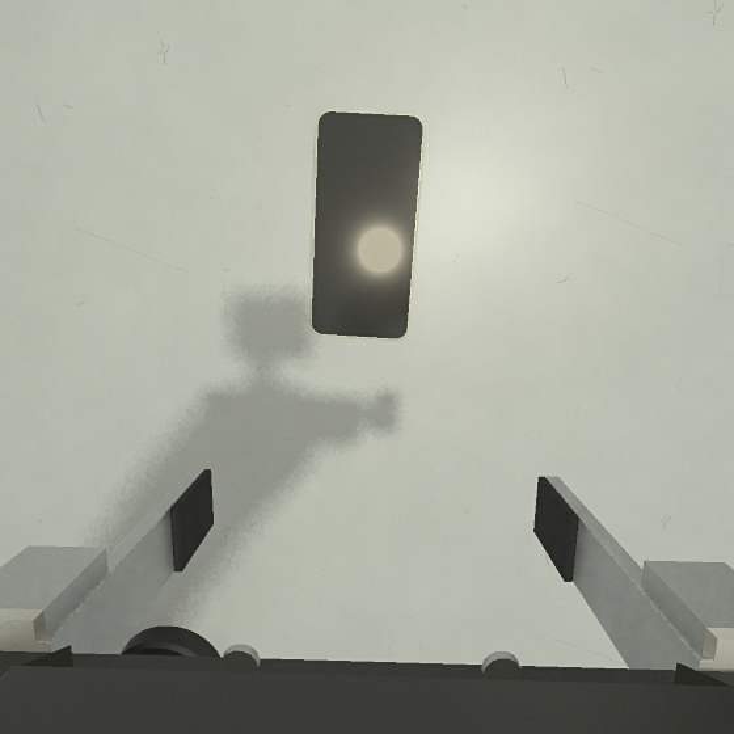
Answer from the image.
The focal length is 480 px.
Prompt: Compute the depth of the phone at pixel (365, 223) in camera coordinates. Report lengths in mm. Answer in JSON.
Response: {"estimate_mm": 310}

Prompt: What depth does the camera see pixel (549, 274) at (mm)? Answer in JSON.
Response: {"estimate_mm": 320}

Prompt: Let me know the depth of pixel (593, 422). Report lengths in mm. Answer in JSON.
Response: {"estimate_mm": 342}

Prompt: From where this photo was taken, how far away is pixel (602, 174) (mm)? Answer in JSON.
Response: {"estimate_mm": 305}

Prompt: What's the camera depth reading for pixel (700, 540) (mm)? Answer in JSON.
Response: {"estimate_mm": 359}

